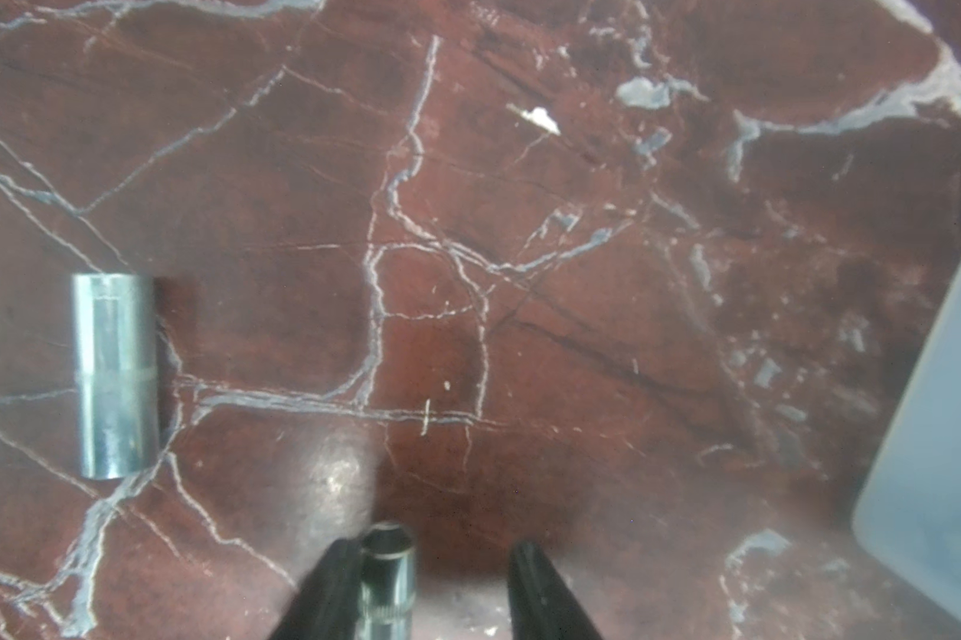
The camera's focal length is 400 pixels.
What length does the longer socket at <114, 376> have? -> 0.048 m
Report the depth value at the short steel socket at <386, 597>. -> 0.105 m
